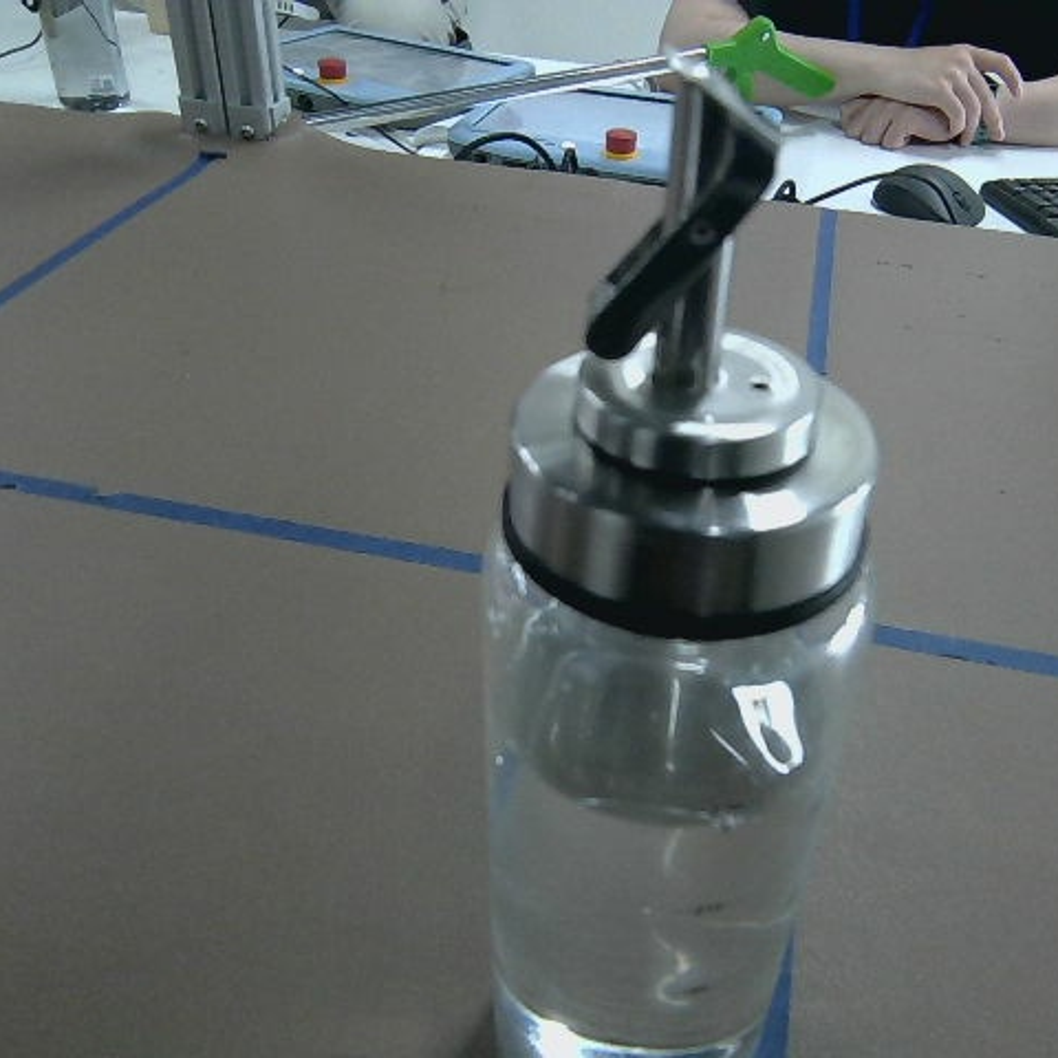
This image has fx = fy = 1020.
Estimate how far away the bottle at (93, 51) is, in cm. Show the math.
Real size: about 6.8 cm
Edge pixels: (49, 60), (119, 47)
Size in pixels = sqrt((119 - 49)^2 + (60 - 47)^2) = 71 px
Distance from the camera = focal length * real size / size in pixels = 1020 * 6.8 / 71 = 97.7 cm
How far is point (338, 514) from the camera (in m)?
0.39
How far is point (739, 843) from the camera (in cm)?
15.4
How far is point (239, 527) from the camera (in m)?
0.38
